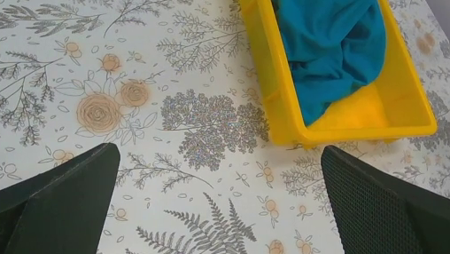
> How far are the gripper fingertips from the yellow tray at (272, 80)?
0.26 m.
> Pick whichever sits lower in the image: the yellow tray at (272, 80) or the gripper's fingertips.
The gripper's fingertips.
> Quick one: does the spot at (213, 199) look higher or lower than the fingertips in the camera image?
Lower.
